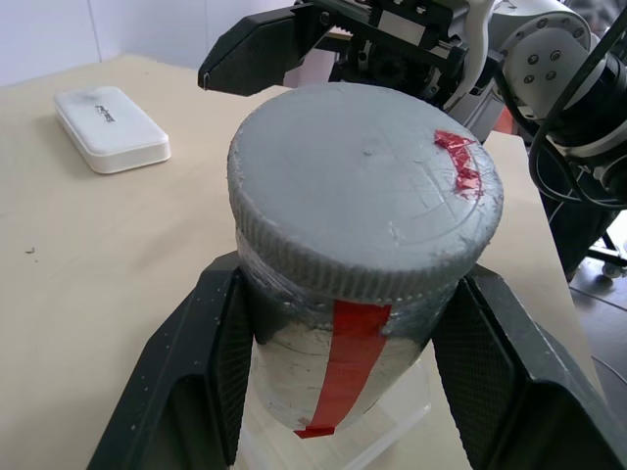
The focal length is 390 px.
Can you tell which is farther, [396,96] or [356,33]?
[356,33]

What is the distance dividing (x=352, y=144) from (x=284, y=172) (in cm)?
1.4

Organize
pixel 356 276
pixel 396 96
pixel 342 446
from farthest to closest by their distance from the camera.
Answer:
1. pixel 342 446
2. pixel 396 96
3. pixel 356 276

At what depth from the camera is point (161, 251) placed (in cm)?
30.3

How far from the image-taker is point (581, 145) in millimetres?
253

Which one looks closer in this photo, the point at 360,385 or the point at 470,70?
the point at 360,385

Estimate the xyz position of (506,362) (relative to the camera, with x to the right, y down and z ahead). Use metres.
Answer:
(0.031, 0.020, 0.061)

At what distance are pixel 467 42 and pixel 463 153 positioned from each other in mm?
100

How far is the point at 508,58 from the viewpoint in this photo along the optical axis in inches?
9.00

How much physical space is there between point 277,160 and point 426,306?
0.119 ft

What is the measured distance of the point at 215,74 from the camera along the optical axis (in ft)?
0.437

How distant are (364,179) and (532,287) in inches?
12.15

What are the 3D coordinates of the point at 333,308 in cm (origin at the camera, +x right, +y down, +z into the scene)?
(0.4, 1.2, 6.3)

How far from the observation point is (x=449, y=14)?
0.135m

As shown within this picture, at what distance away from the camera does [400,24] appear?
143mm

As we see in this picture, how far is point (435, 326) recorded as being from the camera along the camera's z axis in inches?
3.23

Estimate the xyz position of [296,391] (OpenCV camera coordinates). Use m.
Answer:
(-0.004, 0.037, 0.091)

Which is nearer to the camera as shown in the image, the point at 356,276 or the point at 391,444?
the point at 356,276

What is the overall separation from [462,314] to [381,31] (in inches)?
4.62

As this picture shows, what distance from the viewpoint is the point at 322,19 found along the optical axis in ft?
0.495

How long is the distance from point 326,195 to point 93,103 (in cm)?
50.2

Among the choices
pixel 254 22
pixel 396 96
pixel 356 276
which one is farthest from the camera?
pixel 254 22

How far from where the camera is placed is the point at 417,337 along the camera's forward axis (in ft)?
0.247
